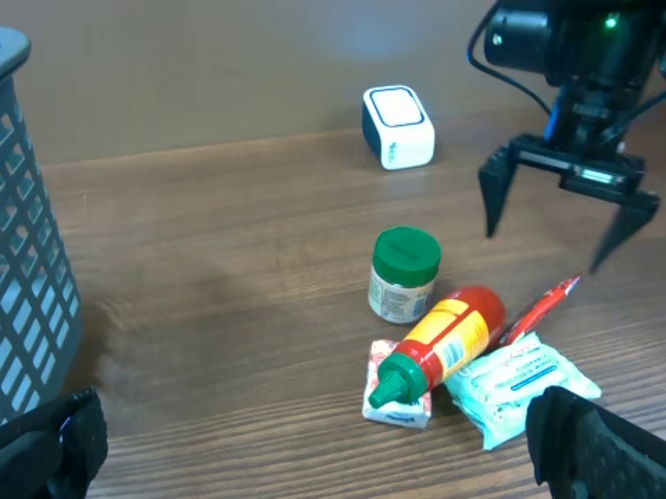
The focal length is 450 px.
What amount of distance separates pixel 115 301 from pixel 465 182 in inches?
20.03

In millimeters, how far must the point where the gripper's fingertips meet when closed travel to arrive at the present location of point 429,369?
292

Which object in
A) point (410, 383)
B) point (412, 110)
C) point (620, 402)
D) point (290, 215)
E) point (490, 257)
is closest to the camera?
point (410, 383)

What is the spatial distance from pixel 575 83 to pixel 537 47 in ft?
0.14

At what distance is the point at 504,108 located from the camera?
2.870ft

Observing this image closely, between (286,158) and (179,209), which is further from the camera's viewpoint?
(286,158)

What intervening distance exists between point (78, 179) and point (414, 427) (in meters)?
0.60

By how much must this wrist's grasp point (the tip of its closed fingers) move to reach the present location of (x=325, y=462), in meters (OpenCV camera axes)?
(-0.003, 0.142, 0.275)

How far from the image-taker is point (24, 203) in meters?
0.33

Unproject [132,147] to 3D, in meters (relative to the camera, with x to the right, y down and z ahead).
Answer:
(-0.333, -0.169, 0.738)

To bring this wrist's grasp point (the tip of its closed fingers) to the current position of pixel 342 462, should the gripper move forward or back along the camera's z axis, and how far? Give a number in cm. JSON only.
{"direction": "forward", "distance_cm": 27.6}

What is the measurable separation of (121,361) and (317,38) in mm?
545

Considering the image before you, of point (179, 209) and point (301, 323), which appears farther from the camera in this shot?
point (179, 209)

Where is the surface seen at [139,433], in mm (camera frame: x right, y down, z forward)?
(-168, 160, 385)

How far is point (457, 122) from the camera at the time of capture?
0.84 meters

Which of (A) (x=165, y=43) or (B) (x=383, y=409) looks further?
(A) (x=165, y=43)

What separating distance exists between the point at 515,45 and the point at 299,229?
1.085 feet

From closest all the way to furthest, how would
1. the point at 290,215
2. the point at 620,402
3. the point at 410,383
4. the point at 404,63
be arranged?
the point at 410,383 < the point at 620,402 < the point at 290,215 < the point at 404,63

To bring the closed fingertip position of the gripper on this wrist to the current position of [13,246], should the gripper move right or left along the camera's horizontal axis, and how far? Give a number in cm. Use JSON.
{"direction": "left", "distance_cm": 22.5}

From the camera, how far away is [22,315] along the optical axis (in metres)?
0.33

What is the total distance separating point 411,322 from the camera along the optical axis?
48.3cm

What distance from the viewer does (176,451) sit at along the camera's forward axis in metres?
0.38

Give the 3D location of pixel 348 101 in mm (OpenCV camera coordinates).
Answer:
(28, -257, 784)

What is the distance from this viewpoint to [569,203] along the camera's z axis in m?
0.65

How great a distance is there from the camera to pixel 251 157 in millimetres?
735

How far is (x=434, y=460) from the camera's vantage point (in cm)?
37.4

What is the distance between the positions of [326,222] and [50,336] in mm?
348
